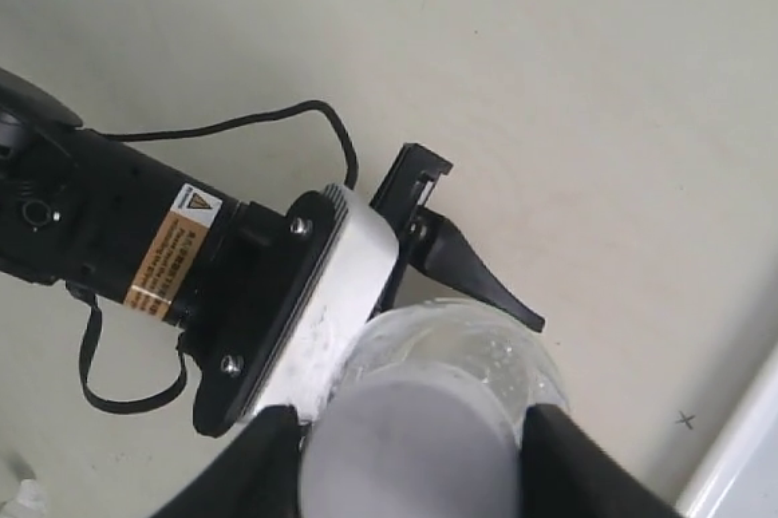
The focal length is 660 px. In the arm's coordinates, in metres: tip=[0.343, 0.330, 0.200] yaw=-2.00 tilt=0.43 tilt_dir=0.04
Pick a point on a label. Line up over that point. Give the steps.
Label: pixel (182, 233)
Going straight down, the gripper lands at: (413, 456)
Gap right in the picture ≈ -0.106 m
Gap up in the picture ≈ 0.049 m
Picture right, in the arm's axes = (cos(yaw), sin(yaw)) = (cos(-2.00), sin(-2.00)) = (-0.416, -0.909)
Picture up, in the arm's axes = (-sin(yaw), cos(yaw)) = (0.909, -0.416)
Move = gap right · picture right + gap up · picture up = -0.106 · (-0.416, -0.909) + 0.049 · (0.909, -0.416) = (0.089, 0.076) m
Goal = tip + move = (0.343, 0.330) + (0.089, 0.076) = (0.432, 0.406) m
Length of the move = √(0.089² + 0.076²) = 0.117 m
Lined up before the move (within 0.02 m)? 0.117 ≥ 0.02, so no
